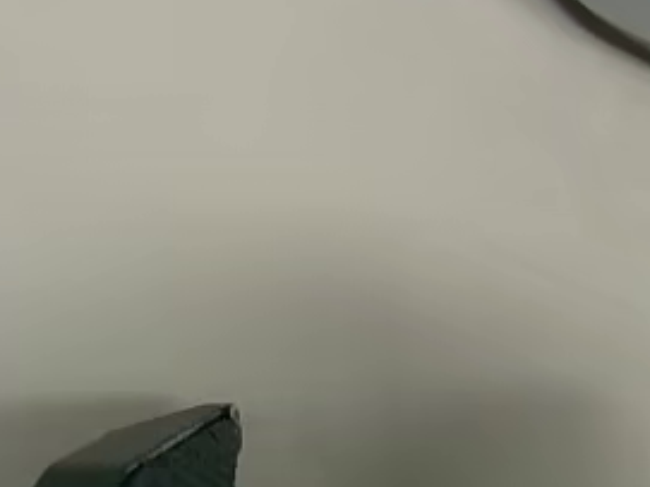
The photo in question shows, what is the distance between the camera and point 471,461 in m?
0.11

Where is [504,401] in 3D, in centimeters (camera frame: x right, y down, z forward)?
(2.2, 2.0, 11.6)

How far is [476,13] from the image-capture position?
0.16 m

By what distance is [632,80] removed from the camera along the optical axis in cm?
15.2

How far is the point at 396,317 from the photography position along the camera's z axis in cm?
12.3

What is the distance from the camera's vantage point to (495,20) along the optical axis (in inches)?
6.12

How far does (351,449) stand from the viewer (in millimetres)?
110

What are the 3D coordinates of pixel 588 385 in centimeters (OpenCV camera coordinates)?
(3.4, 1.8, 11.8)

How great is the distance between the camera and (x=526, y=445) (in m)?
0.11

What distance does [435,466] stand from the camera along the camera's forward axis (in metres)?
0.11

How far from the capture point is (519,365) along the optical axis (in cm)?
12.0
